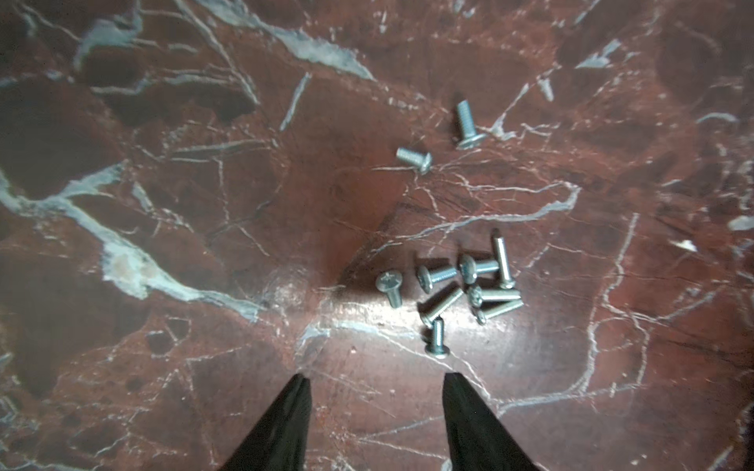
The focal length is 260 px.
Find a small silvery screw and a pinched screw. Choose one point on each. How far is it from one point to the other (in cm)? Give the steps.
Small silvery screw: pixel (388, 283), depth ≈ 11.6 cm
Pinched screw: pixel (477, 295), depth ≈ 11.8 cm
Offset in the image plane ≈ 4.0 cm
Depth offset = 11.8 - 11.6 = 0.2 cm
Straight-line distance = sqrt(offset in the image plane^2 + depth offset^2) = sqrt(4.0^2 + 0.2^2) = 4.0 cm
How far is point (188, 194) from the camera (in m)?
0.104
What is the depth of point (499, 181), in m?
0.111
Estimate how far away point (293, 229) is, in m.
0.111
